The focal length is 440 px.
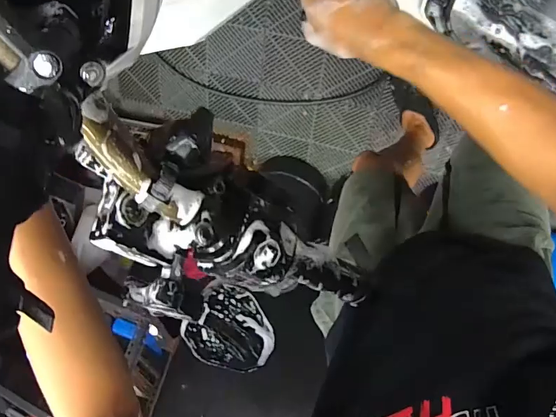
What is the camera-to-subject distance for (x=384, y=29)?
1.141ft

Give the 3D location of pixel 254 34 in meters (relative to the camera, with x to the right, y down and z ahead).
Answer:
(-0.086, -0.548, 1.302)

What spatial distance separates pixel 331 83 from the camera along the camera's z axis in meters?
1.370

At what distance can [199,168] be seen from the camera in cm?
28.0

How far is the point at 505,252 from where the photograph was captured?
1.619 ft

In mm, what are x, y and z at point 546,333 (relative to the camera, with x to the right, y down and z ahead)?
(163, 80, 223)

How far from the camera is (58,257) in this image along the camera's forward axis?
0.939 ft

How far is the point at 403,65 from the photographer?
347 millimetres

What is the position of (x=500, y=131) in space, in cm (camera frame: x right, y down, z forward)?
(17.8, -6.3, 31.3)

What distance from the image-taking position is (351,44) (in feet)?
1.215

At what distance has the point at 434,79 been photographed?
335 mm

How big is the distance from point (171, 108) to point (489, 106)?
1.518m

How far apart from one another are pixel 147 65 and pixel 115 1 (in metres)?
1.398

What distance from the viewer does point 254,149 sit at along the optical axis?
65.89 inches

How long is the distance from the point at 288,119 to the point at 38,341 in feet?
4.382
